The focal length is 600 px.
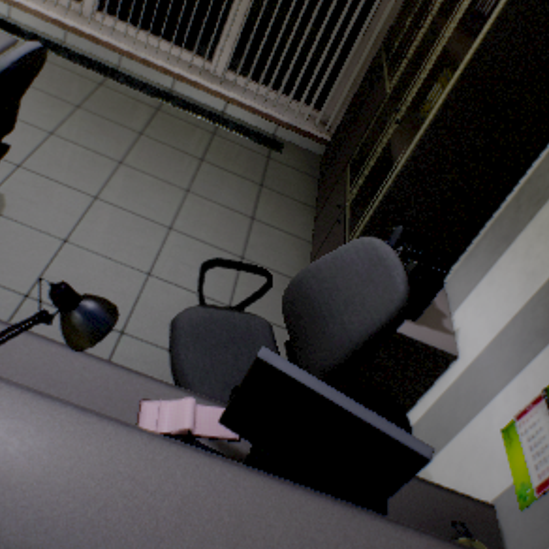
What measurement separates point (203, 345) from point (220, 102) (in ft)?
11.5

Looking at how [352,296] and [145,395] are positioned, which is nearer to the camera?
[145,395]

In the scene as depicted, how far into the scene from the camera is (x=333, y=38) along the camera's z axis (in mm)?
4819

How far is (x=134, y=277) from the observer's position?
11.1 ft

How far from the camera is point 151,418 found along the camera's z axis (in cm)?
180

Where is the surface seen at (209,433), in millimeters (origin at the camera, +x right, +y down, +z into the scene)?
(-201, 485, 1838)

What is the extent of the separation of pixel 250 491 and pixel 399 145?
93.5 inches

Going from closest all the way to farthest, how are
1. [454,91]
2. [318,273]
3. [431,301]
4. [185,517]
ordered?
[185,517] < [318,273] < [454,91] < [431,301]

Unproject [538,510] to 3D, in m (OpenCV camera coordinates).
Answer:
(0.85, 0.77, 1.98)

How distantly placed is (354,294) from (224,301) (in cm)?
140

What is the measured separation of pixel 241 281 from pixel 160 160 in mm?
1259

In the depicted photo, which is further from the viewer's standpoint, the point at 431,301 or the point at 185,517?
the point at 431,301

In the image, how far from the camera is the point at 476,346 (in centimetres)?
273

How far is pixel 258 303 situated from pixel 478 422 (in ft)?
5.06

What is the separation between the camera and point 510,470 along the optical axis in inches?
86.2

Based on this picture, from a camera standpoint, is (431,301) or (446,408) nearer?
(446,408)

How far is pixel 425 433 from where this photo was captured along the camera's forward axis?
113 inches

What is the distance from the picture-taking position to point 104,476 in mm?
1155

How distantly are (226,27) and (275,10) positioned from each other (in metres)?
0.54

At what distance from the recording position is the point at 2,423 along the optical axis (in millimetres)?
1147

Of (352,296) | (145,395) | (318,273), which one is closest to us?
(145,395)

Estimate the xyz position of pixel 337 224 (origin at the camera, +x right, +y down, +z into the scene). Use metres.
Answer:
(0.38, -0.30, 3.69)

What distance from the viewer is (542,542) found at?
192 cm
